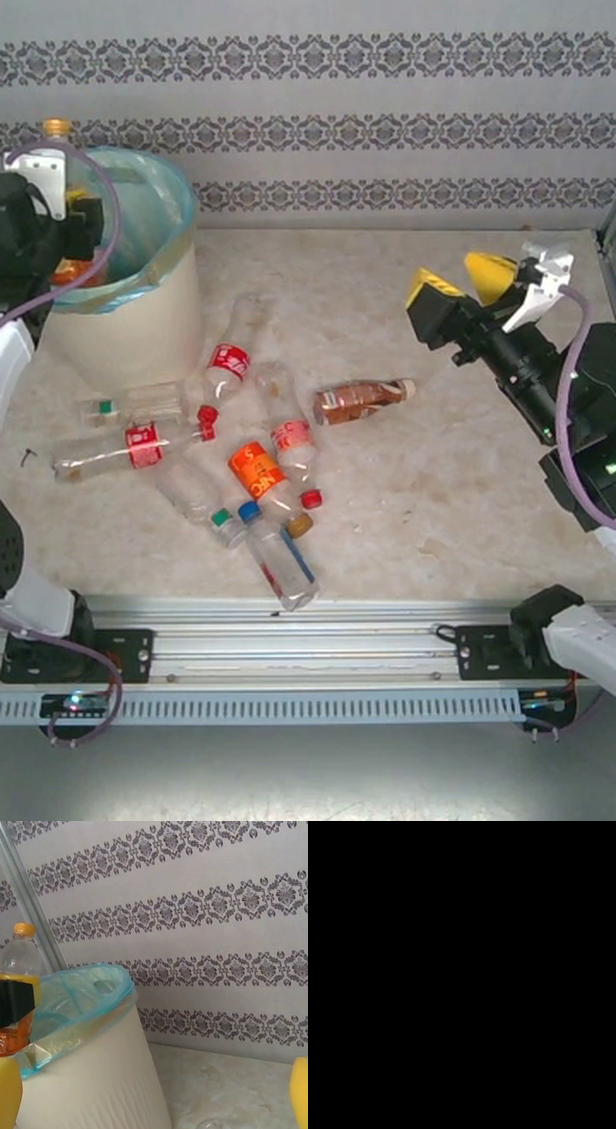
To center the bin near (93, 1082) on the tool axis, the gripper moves 0.081 metres left and 0.298 metres down.
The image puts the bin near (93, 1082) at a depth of 0.465 metres.
